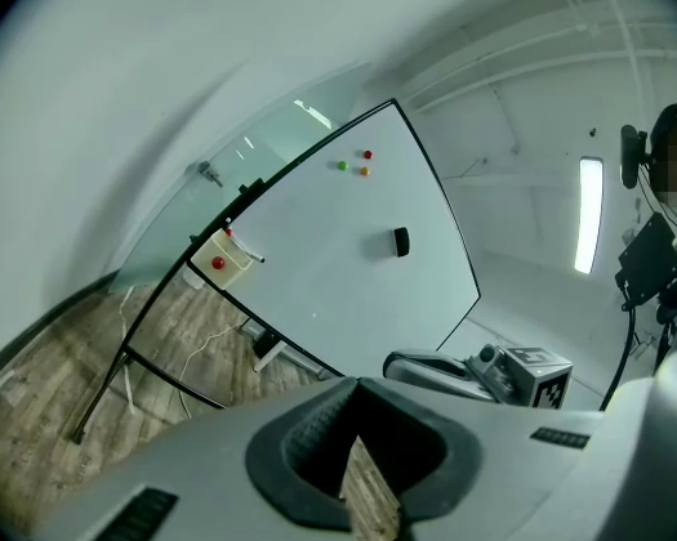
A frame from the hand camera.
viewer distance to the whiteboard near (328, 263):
65 cm.
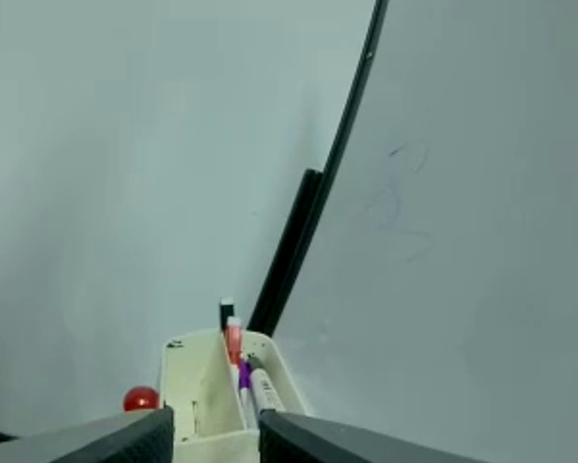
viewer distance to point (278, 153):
69 cm.
